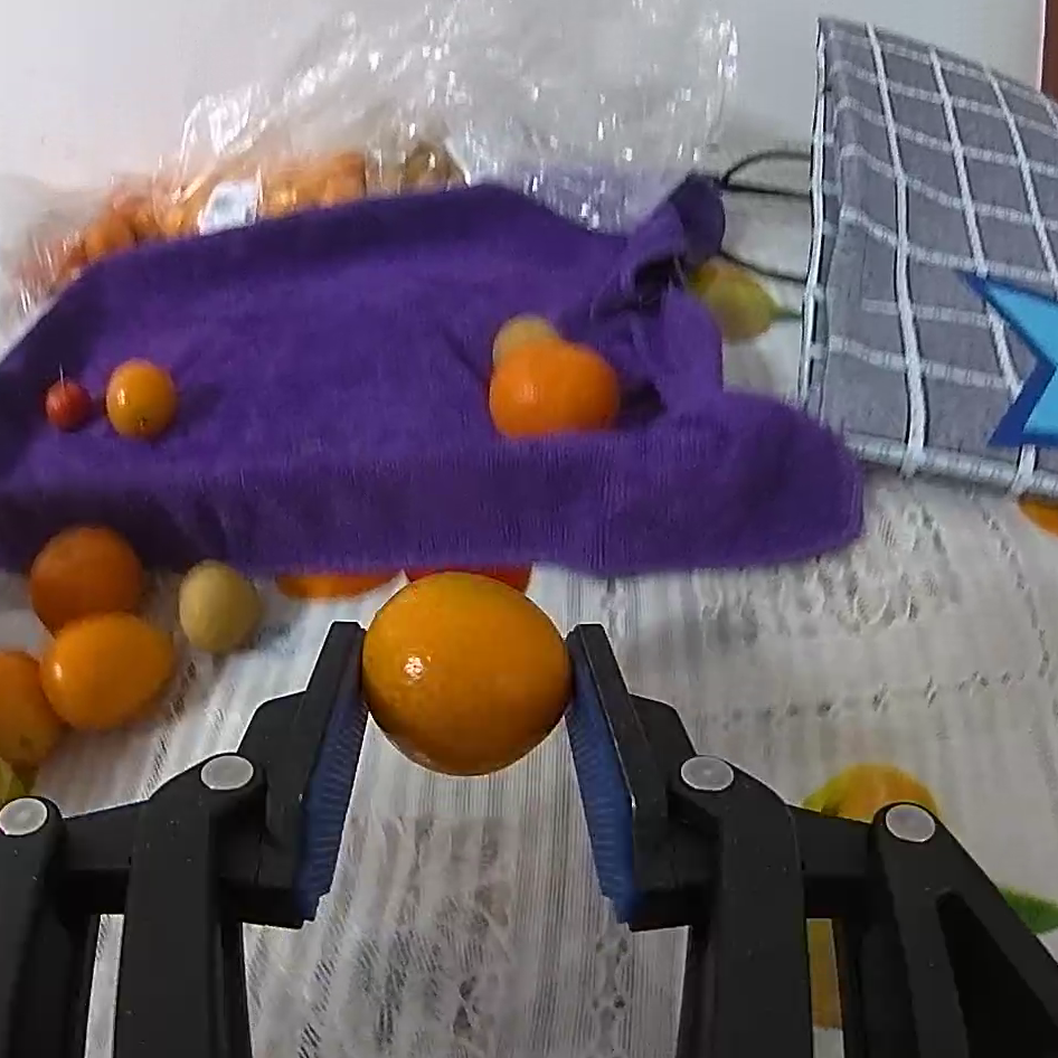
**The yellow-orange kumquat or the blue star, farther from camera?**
the blue star

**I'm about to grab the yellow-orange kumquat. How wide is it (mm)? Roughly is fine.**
33mm

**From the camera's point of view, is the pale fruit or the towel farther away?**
the towel

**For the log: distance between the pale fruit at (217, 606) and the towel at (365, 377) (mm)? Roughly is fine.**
117mm

